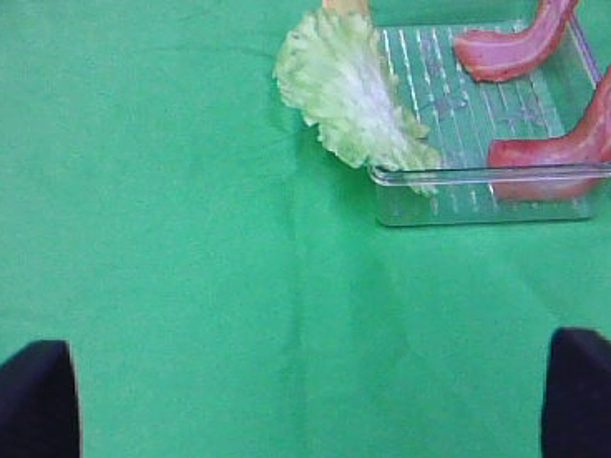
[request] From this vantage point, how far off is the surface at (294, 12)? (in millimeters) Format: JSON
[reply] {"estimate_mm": 566}
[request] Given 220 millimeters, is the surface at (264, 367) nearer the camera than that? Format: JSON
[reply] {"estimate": false}
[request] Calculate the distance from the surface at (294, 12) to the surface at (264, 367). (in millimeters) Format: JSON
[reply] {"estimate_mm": 275}
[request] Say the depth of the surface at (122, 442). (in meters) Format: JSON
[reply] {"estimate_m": 0.377}
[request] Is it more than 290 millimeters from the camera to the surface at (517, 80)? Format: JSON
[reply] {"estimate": true}
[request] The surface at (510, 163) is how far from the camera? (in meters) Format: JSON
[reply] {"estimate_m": 0.470}
